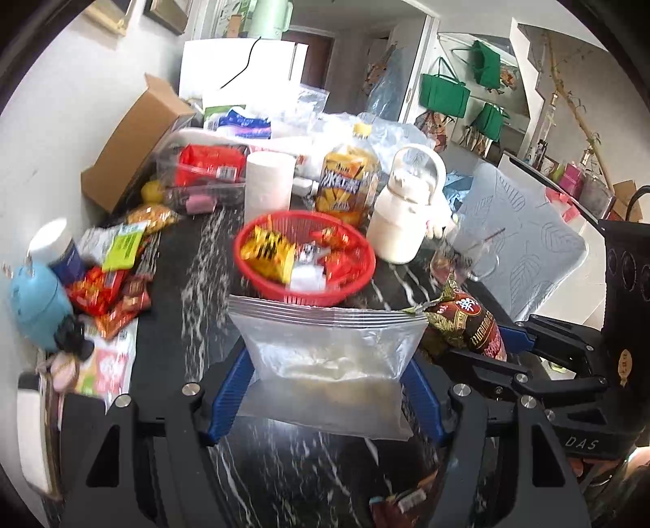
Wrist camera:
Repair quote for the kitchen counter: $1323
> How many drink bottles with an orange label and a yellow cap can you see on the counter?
There is one such bottle.
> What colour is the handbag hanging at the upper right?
Green
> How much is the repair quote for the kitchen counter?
$1323
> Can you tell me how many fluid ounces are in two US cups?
Two US cups contain 16 US fluid ounces.
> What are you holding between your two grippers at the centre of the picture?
A clear zip-top plastic bag
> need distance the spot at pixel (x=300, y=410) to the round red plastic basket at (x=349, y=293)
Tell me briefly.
The distance is about 17.3 centimeters.
